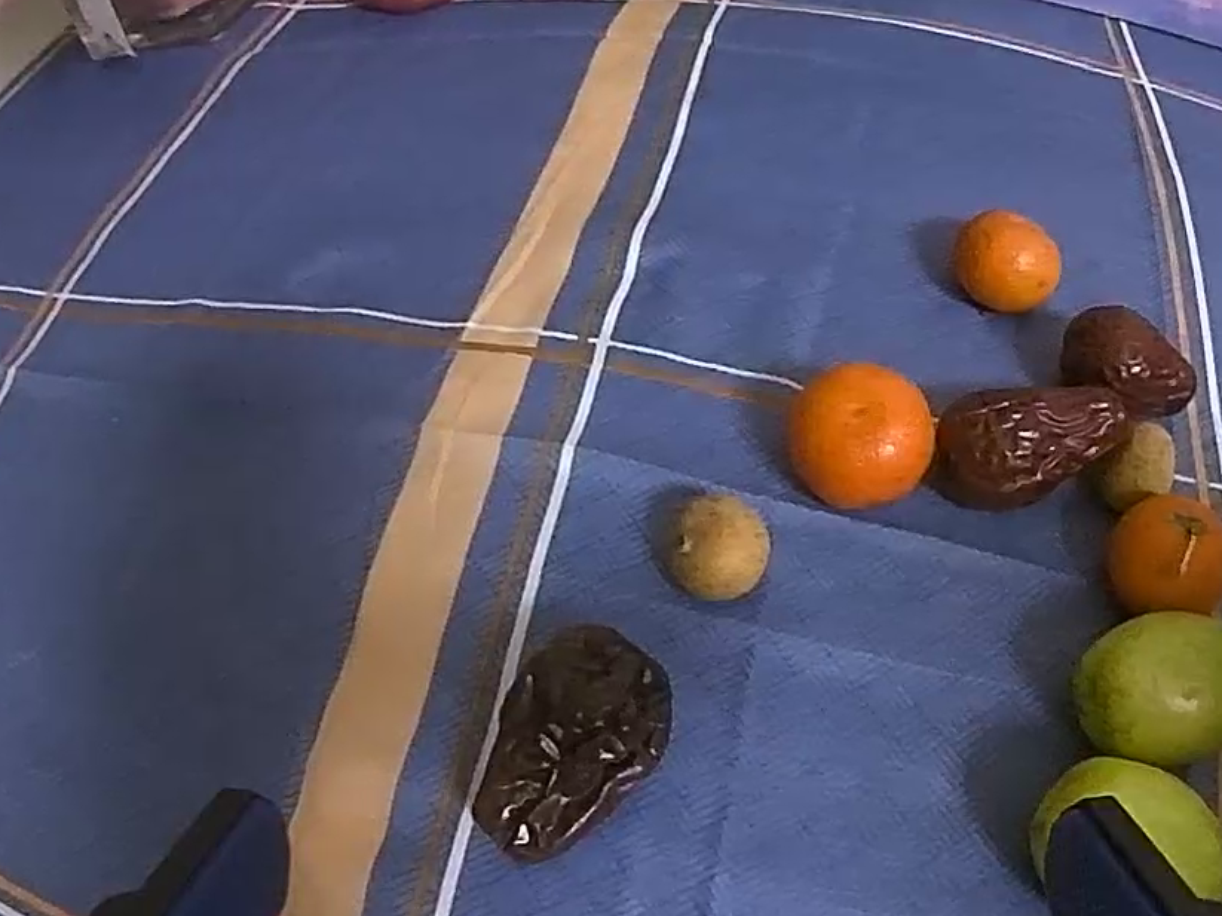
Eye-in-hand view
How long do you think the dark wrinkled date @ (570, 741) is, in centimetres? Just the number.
5.4
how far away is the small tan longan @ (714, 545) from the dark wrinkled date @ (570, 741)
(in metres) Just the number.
0.060
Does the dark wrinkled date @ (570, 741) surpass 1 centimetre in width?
yes
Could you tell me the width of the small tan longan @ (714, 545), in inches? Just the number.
1.1
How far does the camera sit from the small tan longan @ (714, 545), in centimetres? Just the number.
22.1
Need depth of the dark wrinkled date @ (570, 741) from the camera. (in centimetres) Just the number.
19.4
